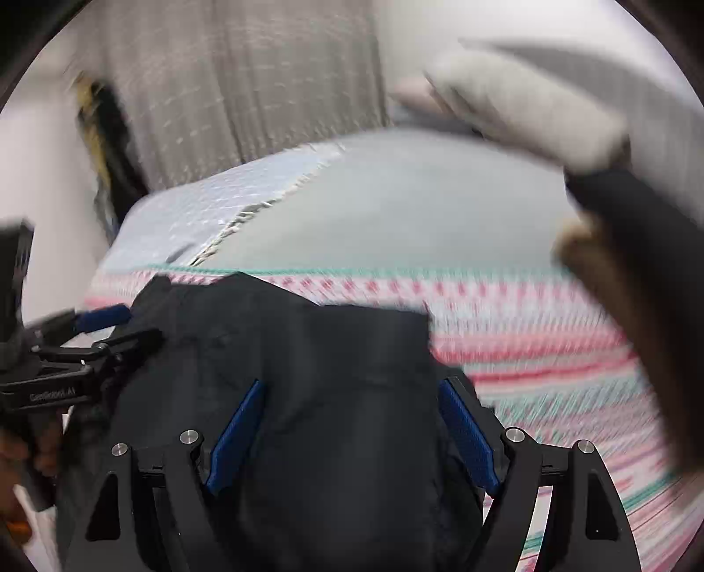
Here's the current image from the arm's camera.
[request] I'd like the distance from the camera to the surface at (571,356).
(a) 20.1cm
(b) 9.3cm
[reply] (a) 20.1cm
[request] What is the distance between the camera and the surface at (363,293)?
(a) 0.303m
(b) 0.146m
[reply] (a) 0.303m
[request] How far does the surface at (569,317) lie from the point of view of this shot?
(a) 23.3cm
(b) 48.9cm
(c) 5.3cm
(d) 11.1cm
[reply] (a) 23.3cm
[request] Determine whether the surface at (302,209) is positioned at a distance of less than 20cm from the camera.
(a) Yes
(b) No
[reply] (b) No
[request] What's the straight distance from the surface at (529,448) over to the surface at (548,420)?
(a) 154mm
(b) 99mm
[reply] (a) 154mm
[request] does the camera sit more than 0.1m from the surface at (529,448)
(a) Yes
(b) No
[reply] (b) No
